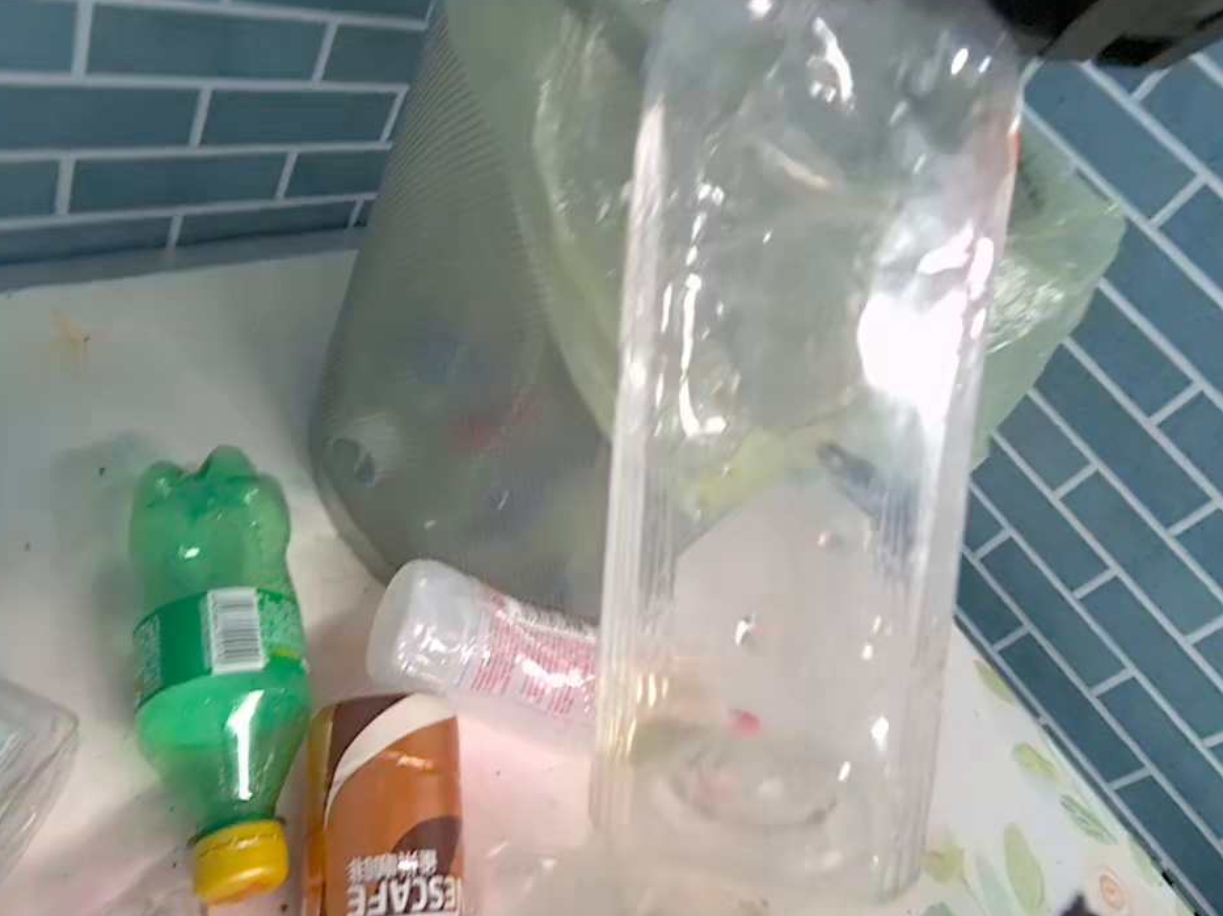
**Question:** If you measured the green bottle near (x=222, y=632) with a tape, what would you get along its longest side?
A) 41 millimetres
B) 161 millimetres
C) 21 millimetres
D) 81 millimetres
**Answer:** B

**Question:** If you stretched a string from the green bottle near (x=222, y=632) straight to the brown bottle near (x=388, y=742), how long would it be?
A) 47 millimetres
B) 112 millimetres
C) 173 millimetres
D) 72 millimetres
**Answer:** D

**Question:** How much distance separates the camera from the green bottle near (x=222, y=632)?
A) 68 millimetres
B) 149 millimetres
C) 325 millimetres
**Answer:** C

